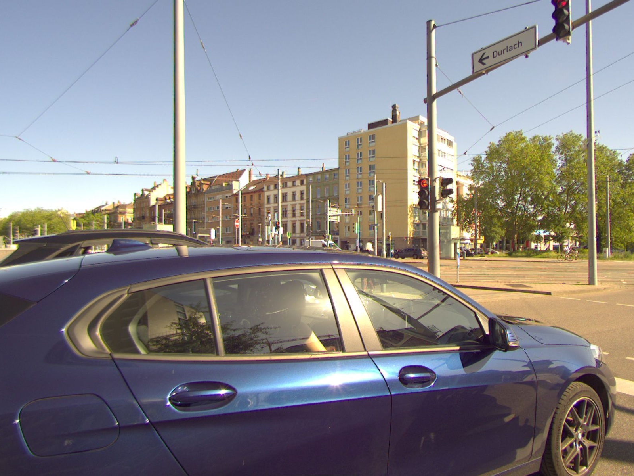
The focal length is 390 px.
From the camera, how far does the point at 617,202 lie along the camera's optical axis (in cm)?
6117

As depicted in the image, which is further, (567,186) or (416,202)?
(567,186)

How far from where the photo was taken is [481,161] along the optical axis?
69.1m

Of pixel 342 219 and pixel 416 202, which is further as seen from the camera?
pixel 342 219

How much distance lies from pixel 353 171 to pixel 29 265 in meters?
75.3

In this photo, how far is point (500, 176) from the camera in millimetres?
65439

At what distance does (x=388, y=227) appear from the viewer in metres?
69.8

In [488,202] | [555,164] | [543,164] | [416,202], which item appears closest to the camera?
[416,202]

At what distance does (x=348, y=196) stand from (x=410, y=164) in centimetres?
1353

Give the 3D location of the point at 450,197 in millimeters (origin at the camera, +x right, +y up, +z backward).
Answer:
(23234, 6737, -67426)

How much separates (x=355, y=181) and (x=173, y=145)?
68246mm

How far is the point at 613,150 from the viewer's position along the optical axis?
231ft

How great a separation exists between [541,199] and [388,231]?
24.6 meters

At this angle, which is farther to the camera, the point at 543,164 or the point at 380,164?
the point at 380,164

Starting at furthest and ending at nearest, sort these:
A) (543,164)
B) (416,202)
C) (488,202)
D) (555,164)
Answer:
1. (555,164)
2. (488,202)
3. (543,164)
4. (416,202)

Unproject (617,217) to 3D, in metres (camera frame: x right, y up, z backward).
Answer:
(48.05, 3.07, -61.53)

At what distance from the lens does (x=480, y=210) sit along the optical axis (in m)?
62.0

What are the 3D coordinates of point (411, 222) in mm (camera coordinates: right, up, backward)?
(16729, 2601, -68791)

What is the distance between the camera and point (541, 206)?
198ft

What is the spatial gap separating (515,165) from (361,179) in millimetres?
27045

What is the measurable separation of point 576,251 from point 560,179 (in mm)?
22350

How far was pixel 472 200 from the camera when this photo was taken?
221 ft

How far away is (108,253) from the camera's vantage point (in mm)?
1851
